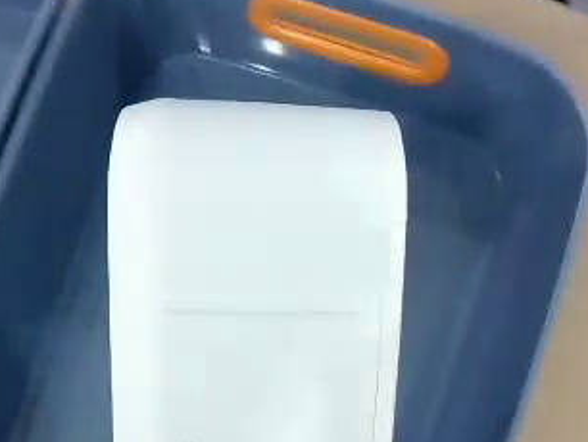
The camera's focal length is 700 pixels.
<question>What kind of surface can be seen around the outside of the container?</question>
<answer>A plain tan or beige surface</answer>
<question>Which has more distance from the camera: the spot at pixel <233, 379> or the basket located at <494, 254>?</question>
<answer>the basket located at <494, 254></answer>
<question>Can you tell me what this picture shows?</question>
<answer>A smooth white object with rounded corners is seen from above over a blue bin that has an orange-rimmed handle.</answer>
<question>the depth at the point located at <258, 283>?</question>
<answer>approx. 10.0 centimetres</answer>
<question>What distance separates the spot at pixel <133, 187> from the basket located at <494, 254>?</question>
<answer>approx. 23.3 centimetres</answer>
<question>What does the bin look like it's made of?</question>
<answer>Smooth, slightly shiny plastic</answer>
